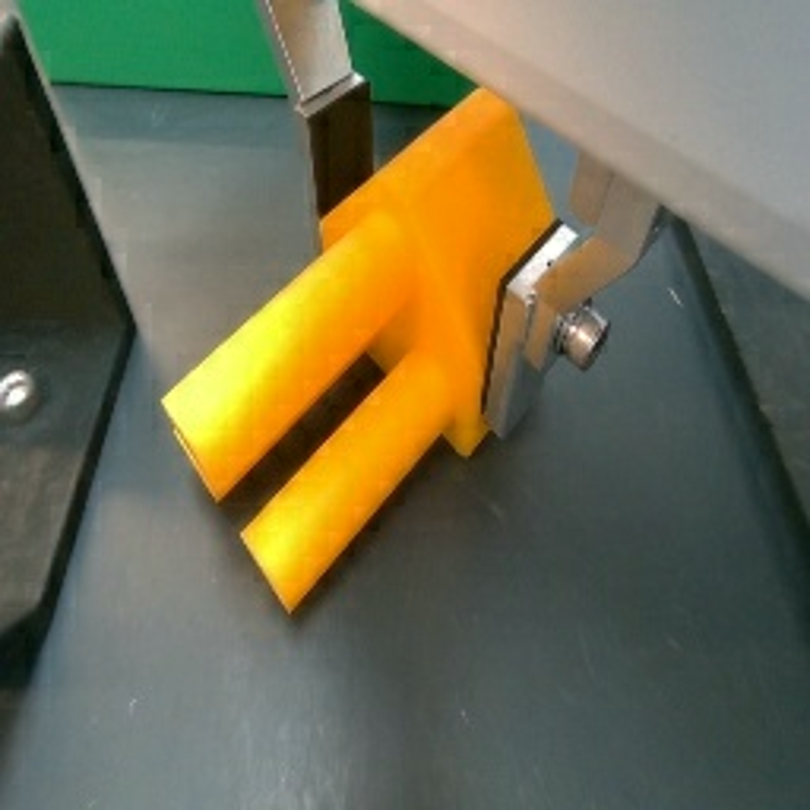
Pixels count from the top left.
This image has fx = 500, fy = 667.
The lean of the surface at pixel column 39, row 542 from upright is 89°.
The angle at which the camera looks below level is 53°.
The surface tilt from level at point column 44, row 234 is 89°.
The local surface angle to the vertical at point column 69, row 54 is 1°.
